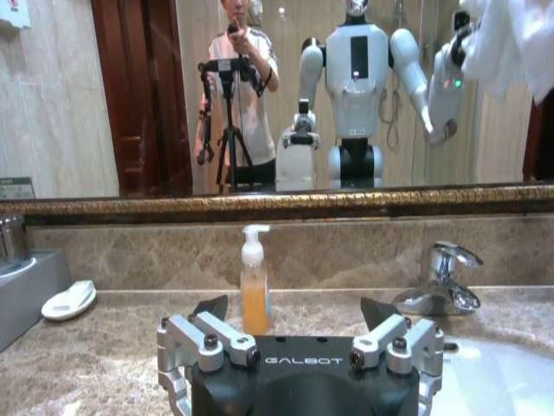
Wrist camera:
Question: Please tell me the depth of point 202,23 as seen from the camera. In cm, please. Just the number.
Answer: 183.6

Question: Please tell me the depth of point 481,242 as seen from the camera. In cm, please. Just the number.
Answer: 50.2

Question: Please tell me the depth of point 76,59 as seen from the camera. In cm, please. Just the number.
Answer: 101.7

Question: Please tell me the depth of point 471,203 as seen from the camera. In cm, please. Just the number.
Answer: 47.8

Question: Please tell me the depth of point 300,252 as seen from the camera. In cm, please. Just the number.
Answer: 54.1

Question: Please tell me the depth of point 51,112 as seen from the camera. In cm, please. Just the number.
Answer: 90.7

